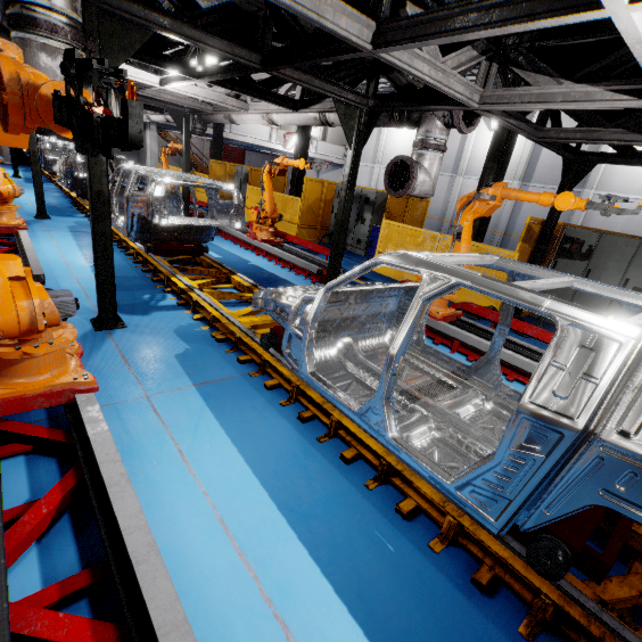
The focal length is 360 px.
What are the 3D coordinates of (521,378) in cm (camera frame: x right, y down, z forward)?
(293, 85, 524)

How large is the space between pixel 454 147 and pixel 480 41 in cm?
2431

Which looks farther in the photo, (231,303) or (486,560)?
(231,303)

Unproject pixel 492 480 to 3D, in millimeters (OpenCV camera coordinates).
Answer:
(988, 925, 2044)

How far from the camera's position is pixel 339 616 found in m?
1.99

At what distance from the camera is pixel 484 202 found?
217 inches

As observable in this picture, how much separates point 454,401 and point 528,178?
2372 cm

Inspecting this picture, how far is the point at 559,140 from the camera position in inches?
230

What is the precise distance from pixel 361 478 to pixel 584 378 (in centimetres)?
190

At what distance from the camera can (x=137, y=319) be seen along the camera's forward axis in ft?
17.2

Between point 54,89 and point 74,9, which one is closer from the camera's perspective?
point 54,89

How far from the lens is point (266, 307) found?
13.0 ft

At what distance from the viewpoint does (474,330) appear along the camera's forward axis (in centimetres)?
625

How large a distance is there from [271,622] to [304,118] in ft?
26.8

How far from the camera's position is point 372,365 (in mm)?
3976

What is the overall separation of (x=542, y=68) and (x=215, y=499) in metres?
5.49

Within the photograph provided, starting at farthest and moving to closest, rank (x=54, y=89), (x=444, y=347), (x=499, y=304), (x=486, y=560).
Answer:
1. (x=499, y=304)
2. (x=444, y=347)
3. (x=486, y=560)
4. (x=54, y=89)

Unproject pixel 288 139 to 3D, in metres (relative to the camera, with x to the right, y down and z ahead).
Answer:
(-2.53, -14.20, 29.38)

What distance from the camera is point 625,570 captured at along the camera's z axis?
8.36ft

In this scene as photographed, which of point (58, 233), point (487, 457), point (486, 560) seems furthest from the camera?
point (58, 233)

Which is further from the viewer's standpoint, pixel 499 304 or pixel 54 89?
pixel 499 304

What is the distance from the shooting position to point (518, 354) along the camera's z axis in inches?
207

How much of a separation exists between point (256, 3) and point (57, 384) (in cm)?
480
